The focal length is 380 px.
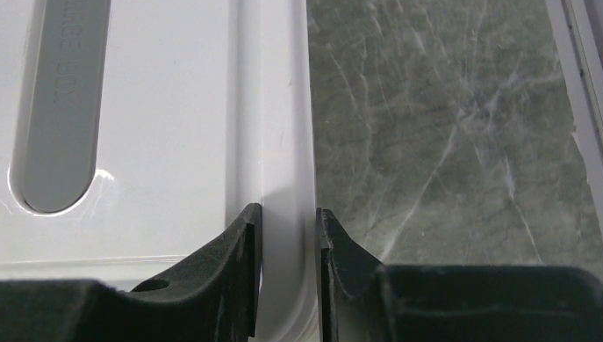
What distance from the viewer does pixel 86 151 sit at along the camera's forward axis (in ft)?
0.54

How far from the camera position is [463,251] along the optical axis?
0.28m

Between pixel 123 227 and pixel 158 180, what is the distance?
23 mm

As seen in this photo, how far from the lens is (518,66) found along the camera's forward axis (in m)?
0.31

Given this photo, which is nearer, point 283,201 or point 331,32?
point 283,201

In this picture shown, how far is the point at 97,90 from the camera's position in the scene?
0.17 m

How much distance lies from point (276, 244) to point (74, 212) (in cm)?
8.7

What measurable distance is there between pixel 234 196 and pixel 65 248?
0.240 ft

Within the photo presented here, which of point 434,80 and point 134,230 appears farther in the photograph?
point 434,80

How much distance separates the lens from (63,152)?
0.539 ft

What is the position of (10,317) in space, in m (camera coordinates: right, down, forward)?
(-0.025, 0.012, 0.032)

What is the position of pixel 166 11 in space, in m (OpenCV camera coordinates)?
(-0.062, -0.072, 0.173)

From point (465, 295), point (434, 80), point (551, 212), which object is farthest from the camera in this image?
point (434, 80)

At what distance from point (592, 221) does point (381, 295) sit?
0.32 metres

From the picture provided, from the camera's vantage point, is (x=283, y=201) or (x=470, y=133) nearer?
(x=283, y=201)

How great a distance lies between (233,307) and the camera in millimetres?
91

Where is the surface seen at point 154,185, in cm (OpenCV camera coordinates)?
(-6.1, 0.6, 15.7)

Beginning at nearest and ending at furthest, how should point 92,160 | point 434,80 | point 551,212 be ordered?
1. point 92,160
2. point 551,212
3. point 434,80

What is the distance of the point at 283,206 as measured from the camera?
0.477 feet

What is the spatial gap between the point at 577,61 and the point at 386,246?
0.23 m

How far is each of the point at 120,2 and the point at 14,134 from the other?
0.249 feet

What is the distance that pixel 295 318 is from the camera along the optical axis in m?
0.14

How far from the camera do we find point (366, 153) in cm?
31.0
